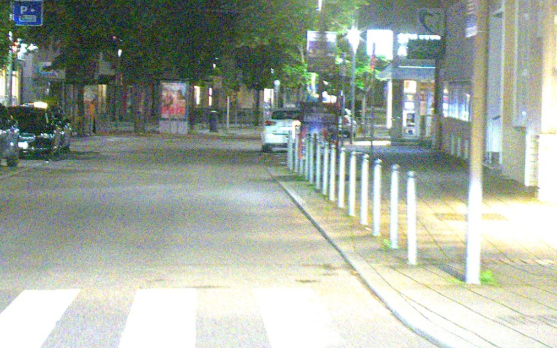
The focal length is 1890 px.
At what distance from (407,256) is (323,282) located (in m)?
2.33

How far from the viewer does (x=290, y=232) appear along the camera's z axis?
24123 mm

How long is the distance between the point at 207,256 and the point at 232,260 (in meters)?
0.45

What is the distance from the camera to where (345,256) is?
20.2 m

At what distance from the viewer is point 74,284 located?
1720 cm

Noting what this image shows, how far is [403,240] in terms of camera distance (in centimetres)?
2212

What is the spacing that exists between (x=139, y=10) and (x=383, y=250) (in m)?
58.5

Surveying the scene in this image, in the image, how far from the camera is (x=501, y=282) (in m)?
16.3

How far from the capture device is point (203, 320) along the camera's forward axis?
46.4 ft

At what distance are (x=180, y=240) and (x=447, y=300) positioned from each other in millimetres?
7629

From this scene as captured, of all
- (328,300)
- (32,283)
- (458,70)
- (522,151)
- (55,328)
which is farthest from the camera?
(458,70)

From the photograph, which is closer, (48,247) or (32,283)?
(32,283)

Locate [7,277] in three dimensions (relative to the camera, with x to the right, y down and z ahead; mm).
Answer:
(-2534, 962, 17643)

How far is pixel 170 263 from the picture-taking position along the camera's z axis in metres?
19.3

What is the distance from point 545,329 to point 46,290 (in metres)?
5.20

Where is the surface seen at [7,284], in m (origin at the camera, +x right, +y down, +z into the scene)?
(-2.47, 1.00, 17.13)

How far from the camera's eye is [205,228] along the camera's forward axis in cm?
2439

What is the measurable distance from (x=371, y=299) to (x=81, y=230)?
8836mm

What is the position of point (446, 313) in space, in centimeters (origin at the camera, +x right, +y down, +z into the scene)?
(126, 104, 1428)

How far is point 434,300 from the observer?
15378 mm

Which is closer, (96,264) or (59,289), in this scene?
(59,289)

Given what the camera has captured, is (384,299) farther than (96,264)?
No

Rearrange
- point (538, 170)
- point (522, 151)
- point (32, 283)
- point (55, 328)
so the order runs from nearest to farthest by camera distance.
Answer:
point (55, 328)
point (32, 283)
point (538, 170)
point (522, 151)
